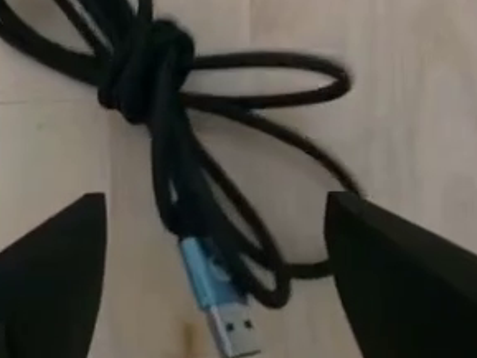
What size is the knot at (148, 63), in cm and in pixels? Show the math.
True size ~ 3.0 cm
Edges: (118, 111), (174, 24)
Size in pixels = sqrt((174 - 118)**2 + (111 - 24)**2) = 103 px
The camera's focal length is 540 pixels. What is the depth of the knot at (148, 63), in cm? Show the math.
Distance = focal length * true size / size in pixels = 540 * 3.0 / 103 = 15.7 cm
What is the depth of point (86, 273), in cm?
8.9
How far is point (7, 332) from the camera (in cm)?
5.8
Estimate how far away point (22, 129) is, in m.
0.18
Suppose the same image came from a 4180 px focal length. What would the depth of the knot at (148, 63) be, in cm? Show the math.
Distance = focal length * true size / size in pixels = 4180 * 3.0 / 103 = 121.7 cm
